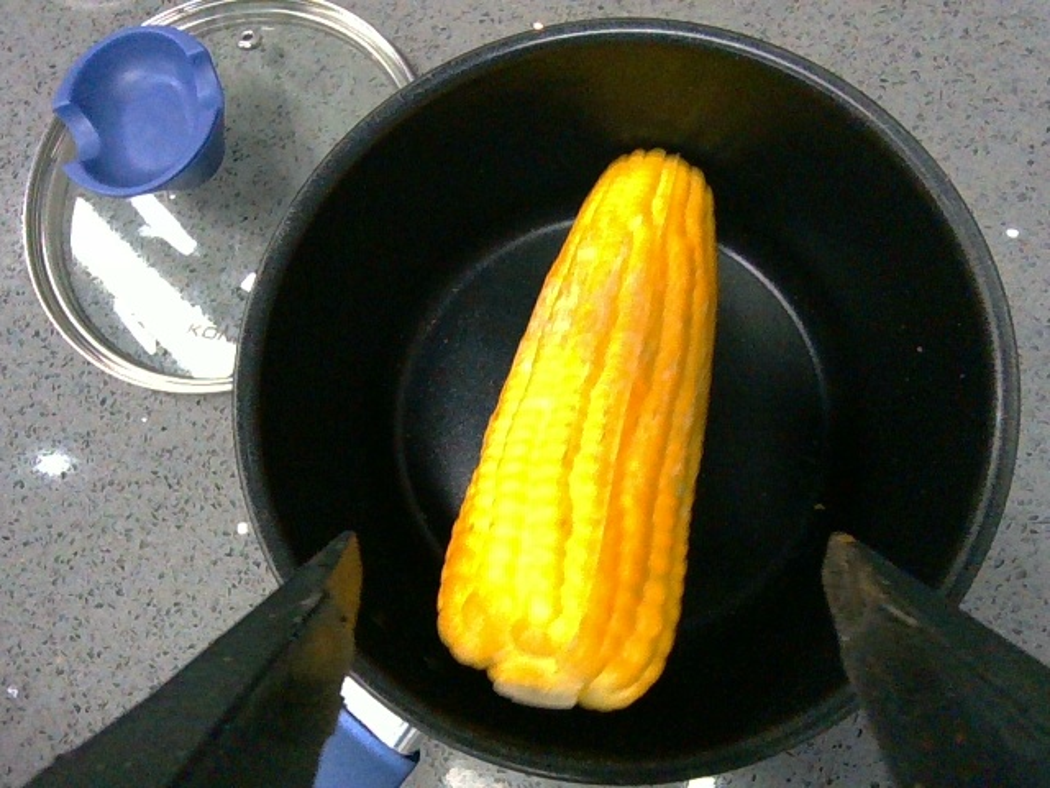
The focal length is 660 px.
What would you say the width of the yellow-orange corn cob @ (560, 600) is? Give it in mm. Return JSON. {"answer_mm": 54}
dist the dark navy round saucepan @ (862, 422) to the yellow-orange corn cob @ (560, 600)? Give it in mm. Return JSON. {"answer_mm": 114}
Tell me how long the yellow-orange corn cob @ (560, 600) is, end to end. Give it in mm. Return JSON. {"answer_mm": 149}
